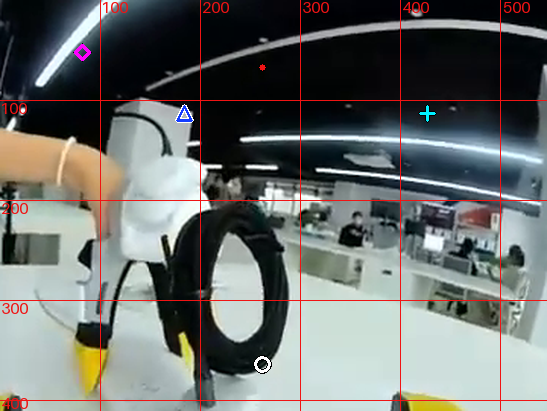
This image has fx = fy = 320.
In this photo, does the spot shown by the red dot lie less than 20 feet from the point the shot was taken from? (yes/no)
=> Yes
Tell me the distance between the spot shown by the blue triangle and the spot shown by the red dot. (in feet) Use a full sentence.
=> distance from the spot shown by the blue triangle to the spot shown by the red dot is roughly 6 feet
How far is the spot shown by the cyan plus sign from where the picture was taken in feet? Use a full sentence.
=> The camera sees the spot shown by the cyan plus sign at a depth of 12 feet.
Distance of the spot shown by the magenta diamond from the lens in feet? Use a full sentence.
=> The distance from the camera to the spot shown by the magenta diamond is 11 feet.
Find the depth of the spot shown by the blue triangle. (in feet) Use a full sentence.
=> From the look of it, the spot shown by the blue triangle is 17 feet from the camera.
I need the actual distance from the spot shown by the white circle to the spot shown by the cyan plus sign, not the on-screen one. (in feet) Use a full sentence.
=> The estimated distance from the spot shown by the cyan plus sign to the spot shown by the white circle is 14 feet.
